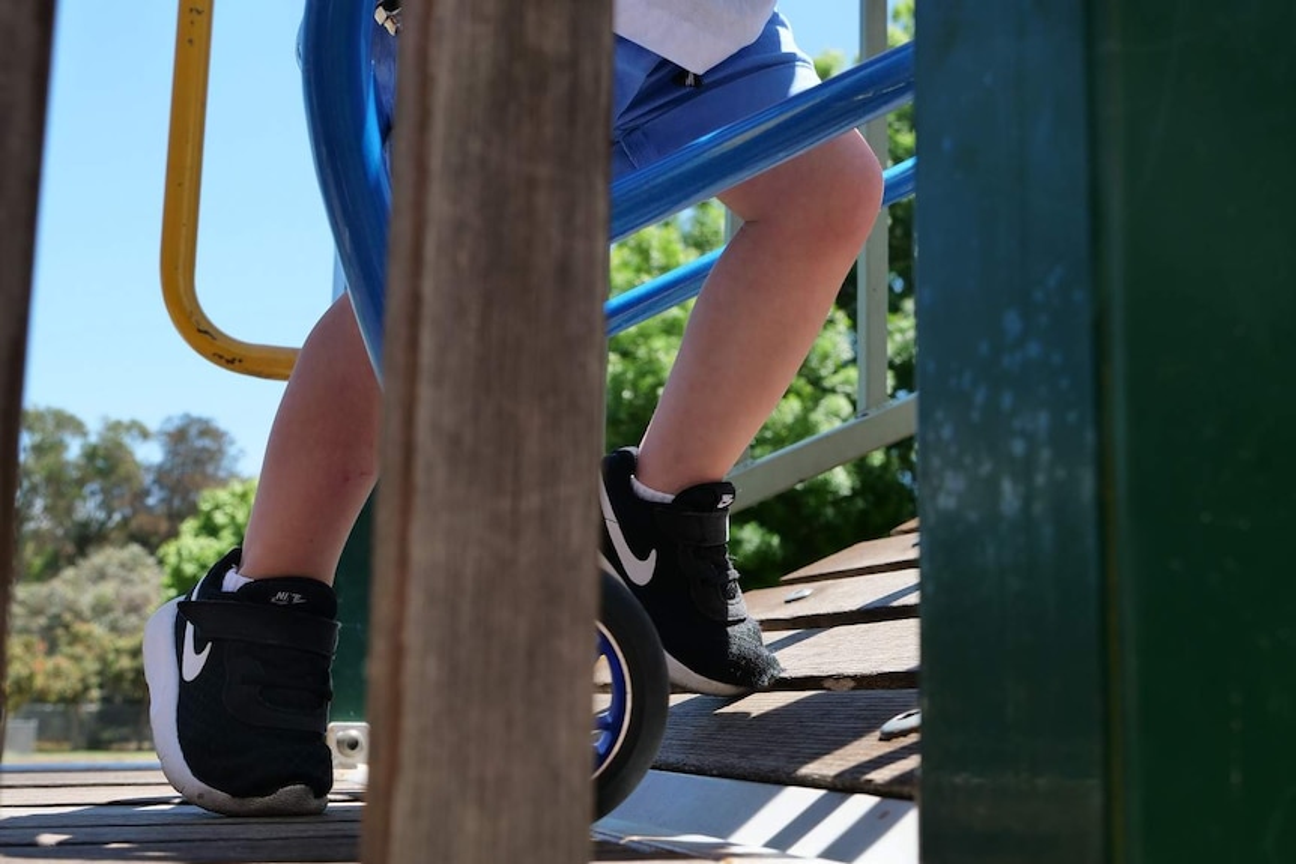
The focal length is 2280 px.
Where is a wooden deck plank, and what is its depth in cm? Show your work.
Pixel: (794, 741)
Opposite edges: (668, 732), (917, 747)
Apparent span = √((917 − 668)² + (747 − 732)²) = 249 px
Real span ≈ 11.3 cm
Depth = focal length × real span ÷ apparent span = 2280 × 11.3 ÷ 249 = 103.5 cm
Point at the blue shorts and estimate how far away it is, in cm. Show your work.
Pixel: (666, 93)
Opposite edges: (378, 99), (817, 81)
Apparent span = √((817 − 378)² + (99 − 81)²) = 439 px
Real span ≈ 21.7 cm
Depth = focal length × real span ÷ apparent span = 2280 × 21.7 ÷ 439 = 112.7 cm
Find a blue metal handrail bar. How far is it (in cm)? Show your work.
Pixel: (702, 266)
Opposite edges: (606, 317), (916, 170)
Apparent span = √((916 − 606)² + (317 − 170)²) = 343 px
Real span ≈ 18.9 cm
Depth = focal length × real span ÷ apparent span = 2280 × 18.9 ÷ 343 = 125.6 cm
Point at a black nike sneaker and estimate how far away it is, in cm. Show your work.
Pixel: (244, 693)
Opposite edges: (238, 552), (250, 813)
Apparent span = √((250 − 238)² + (813 − 552)²) = 261 px
Real span ≈ 11.7 cm
Depth = focal length × real span ÷ apparent span = 2280 × 11.7 ÷ 261 = 102.2 cm
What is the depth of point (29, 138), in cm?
62.6
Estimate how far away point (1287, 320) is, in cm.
73.2
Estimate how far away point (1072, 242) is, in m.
0.730
